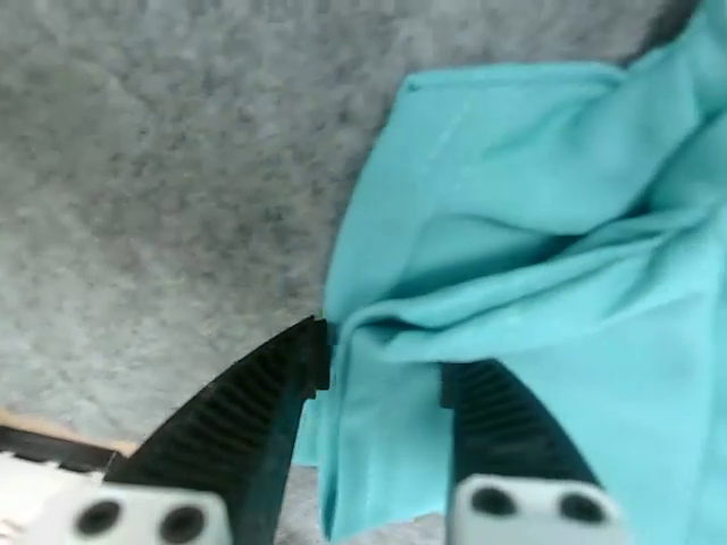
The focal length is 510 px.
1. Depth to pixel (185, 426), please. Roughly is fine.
4 in
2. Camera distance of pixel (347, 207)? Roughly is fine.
4 in
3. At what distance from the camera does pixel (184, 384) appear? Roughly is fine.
5 in
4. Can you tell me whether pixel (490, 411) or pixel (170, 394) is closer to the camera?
pixel (490, 411)
